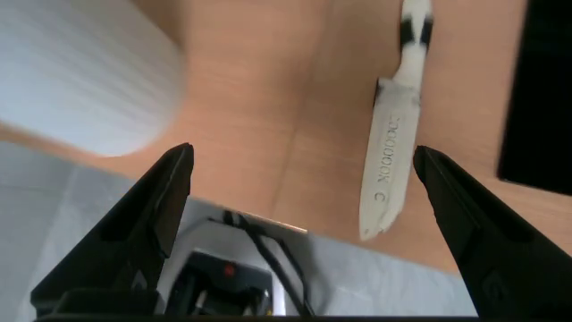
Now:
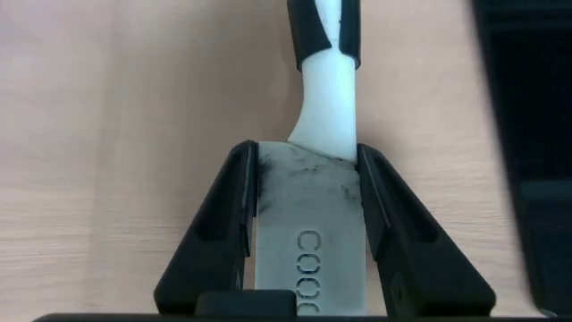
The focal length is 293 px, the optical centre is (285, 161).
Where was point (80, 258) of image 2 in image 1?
[283, 106]
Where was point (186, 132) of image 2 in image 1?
[344, 60]
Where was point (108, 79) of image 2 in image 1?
[308, 24]
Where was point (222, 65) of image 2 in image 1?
[371, 29]
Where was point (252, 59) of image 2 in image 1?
[389, 29]
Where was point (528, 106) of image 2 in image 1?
[545, 89]
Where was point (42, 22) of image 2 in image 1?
out of view
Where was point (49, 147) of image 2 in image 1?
[274, 52]
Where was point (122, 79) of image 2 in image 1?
[316, 25]
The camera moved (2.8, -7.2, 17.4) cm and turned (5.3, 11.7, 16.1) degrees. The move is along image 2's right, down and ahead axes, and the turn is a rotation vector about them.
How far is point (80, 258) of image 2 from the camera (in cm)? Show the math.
Same point in image 1: (283, 106)
Lens distortion: small
Without the rotation = (283, 106) rotated by (-5.3, -11.7, -16.1) degrees = (212, 143)
Parallax in x = 212 − 80 = 132 px
Pixels from centre = 212 − 285 = -73 px
Depth = (focal length × move right − pixels from centre × move ahead) / parallax = (293 × 2.8 − (-73) × 17.4) / 132 = (820.4 − (-1270.2)) / 132 = 2090.6 / 132 = 15.8 cm
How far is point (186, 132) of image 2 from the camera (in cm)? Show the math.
Same point in image 1: (344, 60)
Lens distortion: small
Without the rotation = (344, 60) rotated by (-5.3, -11.7, -16.1) degrees = (258, 86)
Parallax in x = 258 − 186 = 72 px
Pixels from centre = 258 − 285 = -27 px
Depth = (focal length × move right − pixels from centre × move ahead) / parallax = (293 × 2.8 − (-27) × 17.4) / 72 = (820.4 − (-469.8)) / 72 = 1290.2 / 72 = 17.9 cm
